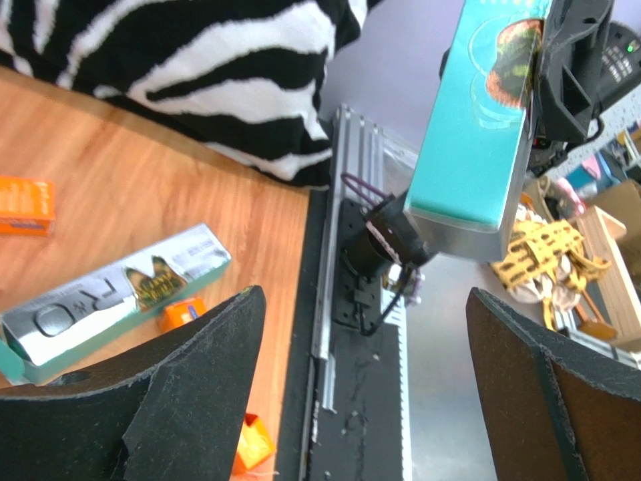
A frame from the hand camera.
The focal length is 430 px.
Say the depth of the point at (466, 82). (in cm)
roughly 18.9 cm

What's the spatial distance between the held carton at (475, 130) and the point at (466, 82) in cm?
roughly 2.6 cm

What's the distance from my viewpoint to the held carton at (475, 130) in cm?
roughly 17.8 cm

closer one? the point at (456, 133) / the point at (423, 96)
the point at (456, 133)

Which would the camera see as farther away: the point at (482, 323) or the point at (448, 25)?
the point at (448, 25)

